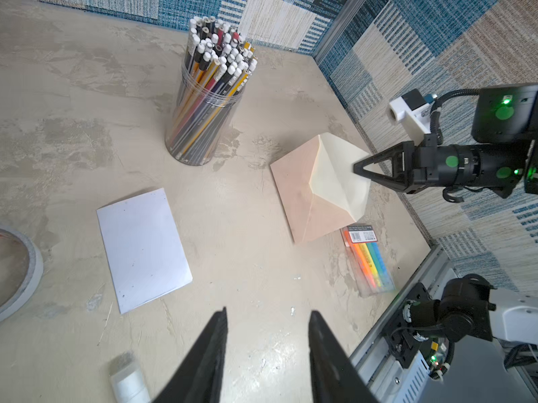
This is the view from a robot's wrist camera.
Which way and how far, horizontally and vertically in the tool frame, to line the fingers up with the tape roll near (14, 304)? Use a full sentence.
Aligning the claw with the tape roll near (14, 304) in the gripper's own frame takes 23.3 cm to the left and 9.3 cm down.

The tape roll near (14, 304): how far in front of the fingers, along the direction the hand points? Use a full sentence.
The axial distance from the jaws to the tape roll near (14, 304) is 8.6 cm.

